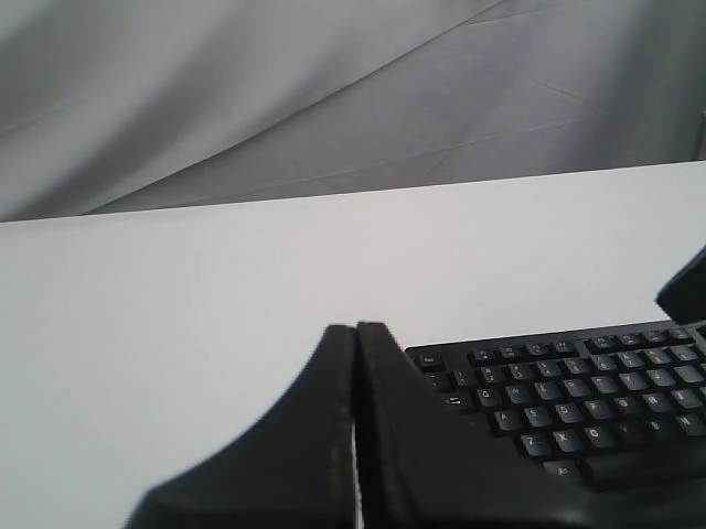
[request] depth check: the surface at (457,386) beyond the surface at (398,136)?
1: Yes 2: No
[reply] 2: No
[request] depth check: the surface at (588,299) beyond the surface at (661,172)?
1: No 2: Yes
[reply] 1: No
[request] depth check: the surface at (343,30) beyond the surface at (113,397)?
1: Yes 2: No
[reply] 1: Yes
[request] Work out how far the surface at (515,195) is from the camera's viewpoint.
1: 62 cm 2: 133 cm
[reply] 1: 62 cm
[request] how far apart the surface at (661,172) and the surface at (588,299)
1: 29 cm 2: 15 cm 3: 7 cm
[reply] 1: 29 cm
